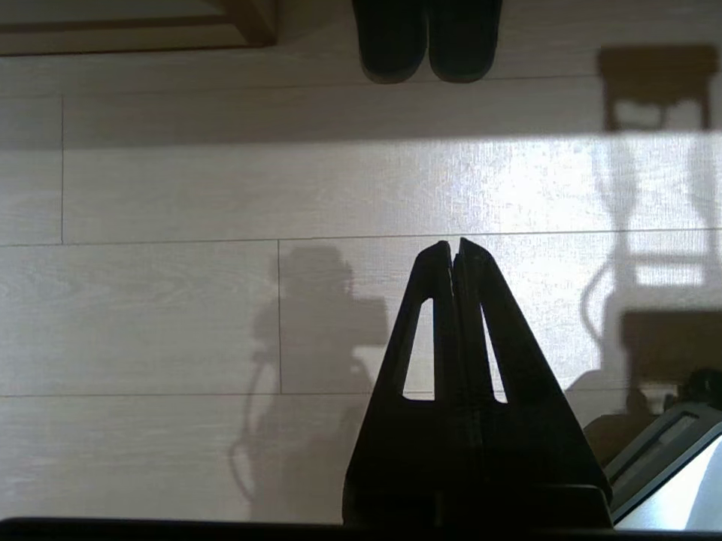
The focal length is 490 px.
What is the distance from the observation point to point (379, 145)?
617 mm

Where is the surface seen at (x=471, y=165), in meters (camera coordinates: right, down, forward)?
(0.139, -0.131, 0.600)

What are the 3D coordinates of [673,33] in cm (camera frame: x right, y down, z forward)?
(38.5, -29.3, 56.7)

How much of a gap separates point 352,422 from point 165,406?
0.242m

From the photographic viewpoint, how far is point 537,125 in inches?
23.18

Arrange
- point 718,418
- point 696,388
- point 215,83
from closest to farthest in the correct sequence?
point 718,418 → point 696,388 → point 215,83

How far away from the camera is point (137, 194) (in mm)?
661

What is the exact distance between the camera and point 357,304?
61.6 centimetres

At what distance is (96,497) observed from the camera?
26.08 inches

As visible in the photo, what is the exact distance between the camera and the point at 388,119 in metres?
0.616

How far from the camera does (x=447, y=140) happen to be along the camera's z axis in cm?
60.5

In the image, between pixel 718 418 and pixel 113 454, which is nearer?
pixel 718 418

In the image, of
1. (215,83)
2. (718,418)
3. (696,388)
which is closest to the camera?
(718,418)

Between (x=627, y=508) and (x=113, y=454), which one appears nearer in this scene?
(x=627, y=508)

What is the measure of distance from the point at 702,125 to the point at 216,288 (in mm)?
637

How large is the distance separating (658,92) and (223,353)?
0.633 m

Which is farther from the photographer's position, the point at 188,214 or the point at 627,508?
the point at 188,214

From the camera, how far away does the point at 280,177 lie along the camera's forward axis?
63.4 cm

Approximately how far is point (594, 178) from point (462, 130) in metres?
0.174

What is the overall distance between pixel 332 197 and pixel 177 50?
277mm

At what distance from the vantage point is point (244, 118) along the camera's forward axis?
2.108 feet

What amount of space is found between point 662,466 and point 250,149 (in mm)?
560

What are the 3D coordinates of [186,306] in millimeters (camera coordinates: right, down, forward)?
(-221, 46, 648)
